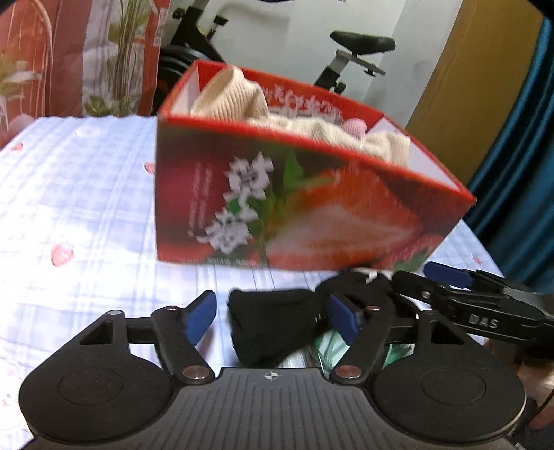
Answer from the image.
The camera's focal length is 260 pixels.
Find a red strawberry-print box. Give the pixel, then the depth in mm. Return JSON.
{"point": [277, 208], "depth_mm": 182}
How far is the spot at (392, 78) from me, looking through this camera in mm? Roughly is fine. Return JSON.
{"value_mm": 869}
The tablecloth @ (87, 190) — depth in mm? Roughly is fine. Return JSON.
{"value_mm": 233}
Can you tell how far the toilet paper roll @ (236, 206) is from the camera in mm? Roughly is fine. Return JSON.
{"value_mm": null}
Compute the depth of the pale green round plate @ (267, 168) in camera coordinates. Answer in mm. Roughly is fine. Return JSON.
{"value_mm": null}
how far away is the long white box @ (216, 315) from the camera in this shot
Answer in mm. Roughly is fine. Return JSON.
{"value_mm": null}
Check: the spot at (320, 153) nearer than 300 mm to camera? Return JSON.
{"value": true}
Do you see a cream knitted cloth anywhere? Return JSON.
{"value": true}
